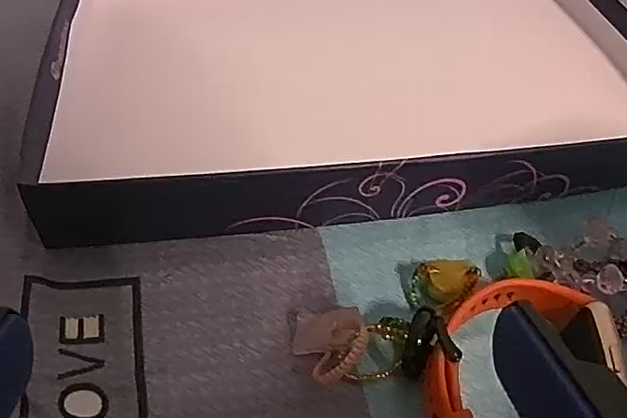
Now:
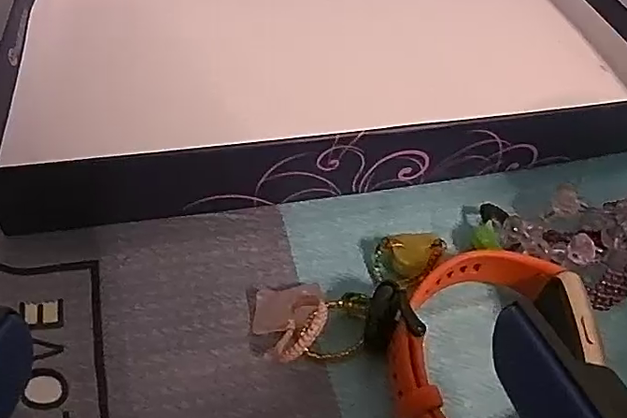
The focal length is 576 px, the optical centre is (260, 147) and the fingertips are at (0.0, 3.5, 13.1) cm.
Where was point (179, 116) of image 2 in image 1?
[219, 137]
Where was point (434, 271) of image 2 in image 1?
[470, 298]
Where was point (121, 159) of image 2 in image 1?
[165, 179]
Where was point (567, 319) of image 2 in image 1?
[594, 346]
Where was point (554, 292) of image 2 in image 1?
[583, 320]
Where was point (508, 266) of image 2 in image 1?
[540, 294]
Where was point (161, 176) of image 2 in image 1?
[203, 197]
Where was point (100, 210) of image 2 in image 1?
[141, 228]
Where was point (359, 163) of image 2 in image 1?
[399, 189]
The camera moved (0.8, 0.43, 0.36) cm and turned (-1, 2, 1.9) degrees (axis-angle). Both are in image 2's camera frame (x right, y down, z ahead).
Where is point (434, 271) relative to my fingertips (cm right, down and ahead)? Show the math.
Same point in image 1: (470, 298)
Lens distortion: too large to triangulate
Depth by eye: about 16.0 cm
Right of the camera: about 5.1 cm
Down from the camera: about 3.6 cm
Offset = (right, down, depth) - fingertips = (5.1, 3.6, 16.0) - (0.0, 3.5, 13.1) = (5.1, 0.1, 2.9) cm
Between the fingers? no
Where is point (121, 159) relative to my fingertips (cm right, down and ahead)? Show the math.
Same point in image 1: (165, 179)
Lens distortion: too large to triangulate
Depth by eye: about 16.9 cm
Right of the camera = (x - centre x) * depth / focal length = (121 - 260) * 16.9 / 576 = -4.1 cm
Down from the camera = (y - centre y) * depth / focal length = (159 - 147) * 16.9 / 576 = 0.4 cm
Offset = (right, down, depth) - fingertips = (-4.1, 0.4, 16.9) - (0.0, 3.5, 13.1) = (-4.1, -3.1, 3.8) cm
Between the fingers? no
